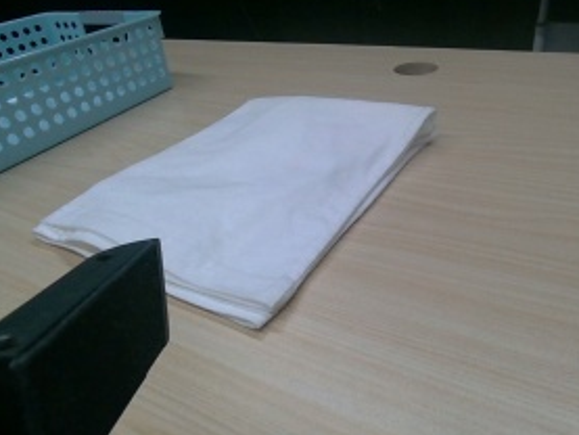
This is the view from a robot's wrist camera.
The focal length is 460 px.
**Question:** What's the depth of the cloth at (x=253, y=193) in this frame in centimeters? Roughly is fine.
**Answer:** about 30 cm

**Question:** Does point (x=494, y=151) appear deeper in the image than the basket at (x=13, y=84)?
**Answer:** no

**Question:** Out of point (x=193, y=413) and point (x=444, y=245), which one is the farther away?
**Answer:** point (x=444, y=245)

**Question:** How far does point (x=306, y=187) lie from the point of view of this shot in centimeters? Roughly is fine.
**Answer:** about 30 cm

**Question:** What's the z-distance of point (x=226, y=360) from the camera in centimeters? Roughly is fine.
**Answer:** about 21 cm

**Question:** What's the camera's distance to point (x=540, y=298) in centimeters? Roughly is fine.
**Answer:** about 21 cm

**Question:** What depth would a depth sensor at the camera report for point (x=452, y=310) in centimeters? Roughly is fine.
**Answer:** about 21 cm

